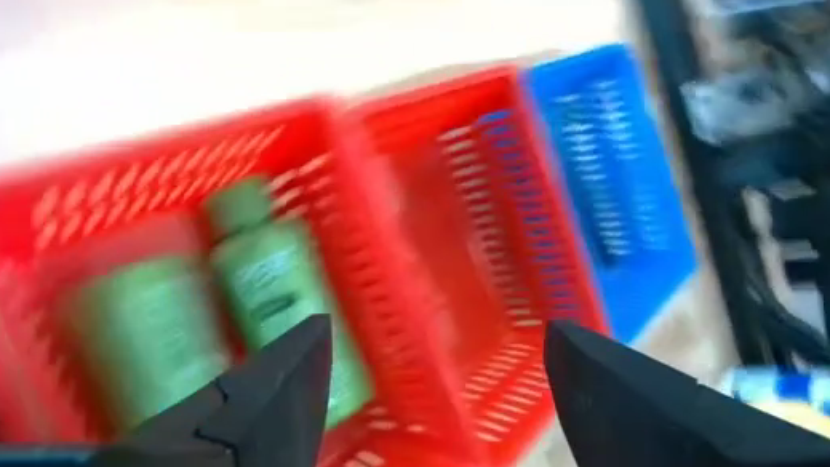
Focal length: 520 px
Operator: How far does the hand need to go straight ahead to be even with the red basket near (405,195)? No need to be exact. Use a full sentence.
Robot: The fingertips would draw even with the red basket near (405,195) after a forward move of 18 cm.
